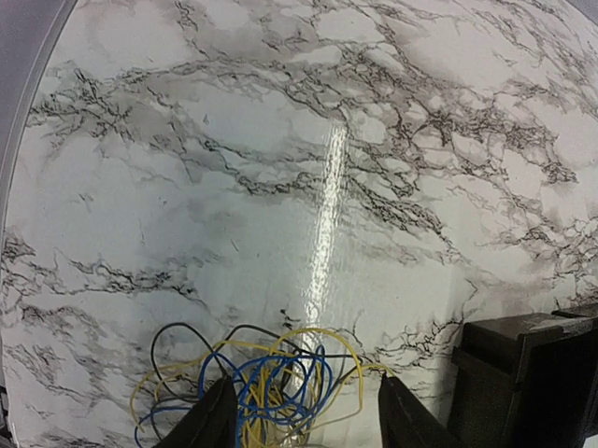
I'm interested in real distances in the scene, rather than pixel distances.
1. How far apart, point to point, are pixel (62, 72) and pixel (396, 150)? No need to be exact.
around 29 centimeters
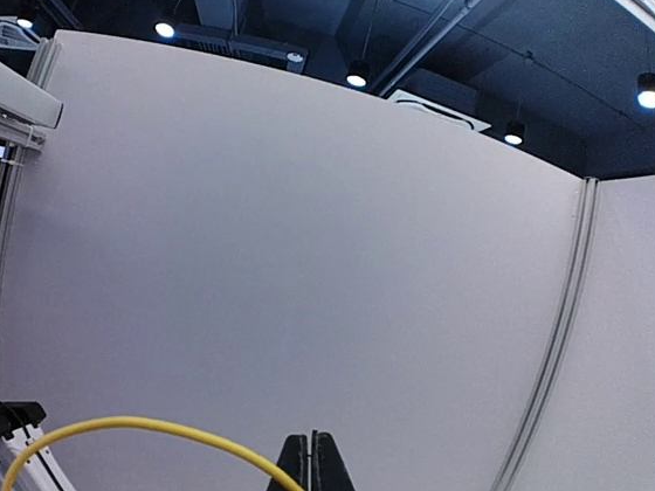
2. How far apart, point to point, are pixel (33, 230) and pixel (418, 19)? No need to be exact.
around 336 centimeters
